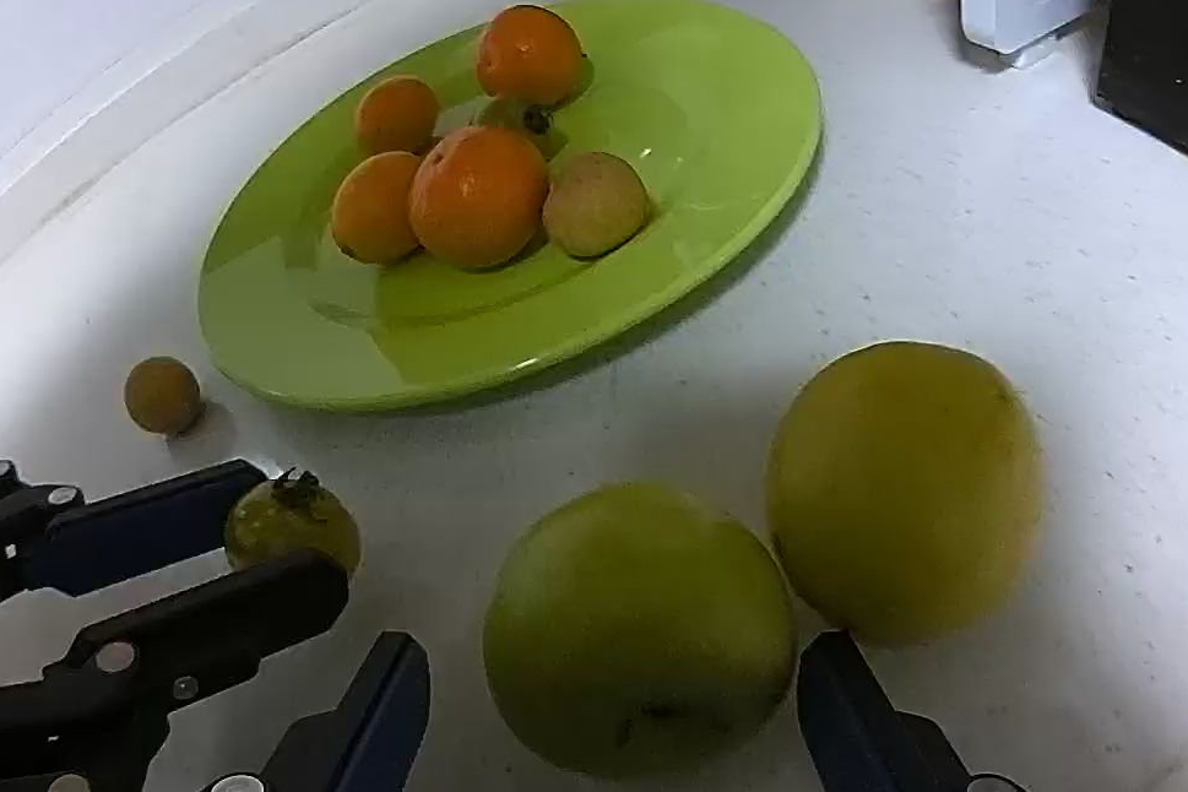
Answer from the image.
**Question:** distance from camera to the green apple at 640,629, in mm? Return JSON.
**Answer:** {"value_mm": 100}

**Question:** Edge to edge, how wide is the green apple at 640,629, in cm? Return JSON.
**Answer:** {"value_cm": 4.8}

